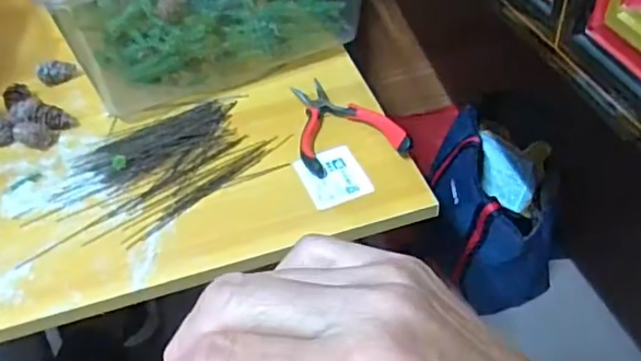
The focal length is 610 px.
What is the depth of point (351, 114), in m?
0.528
